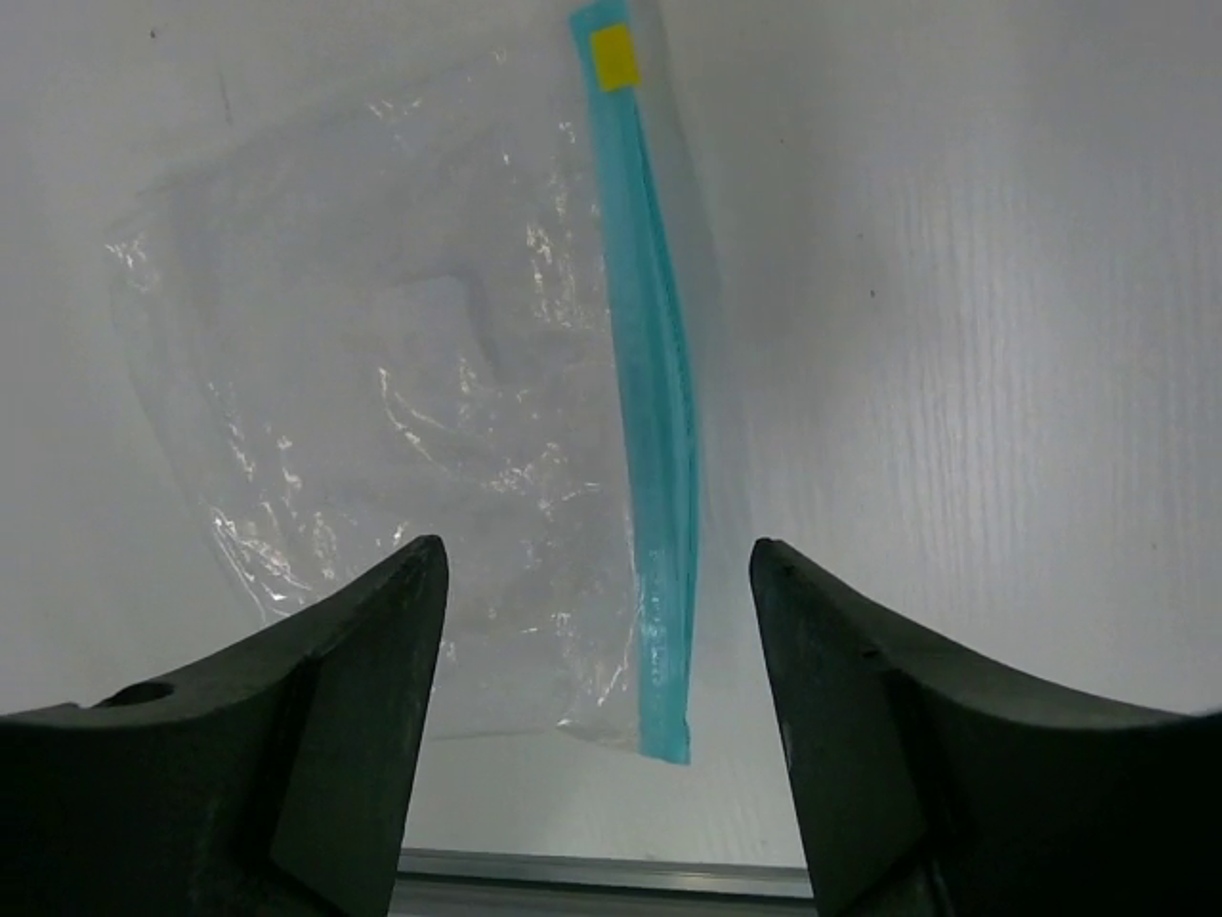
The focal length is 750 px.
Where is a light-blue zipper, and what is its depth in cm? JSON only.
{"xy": [646, 314], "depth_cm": 22.7}
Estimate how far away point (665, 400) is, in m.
0.232
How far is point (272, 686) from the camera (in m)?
0.076
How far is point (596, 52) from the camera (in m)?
0.195
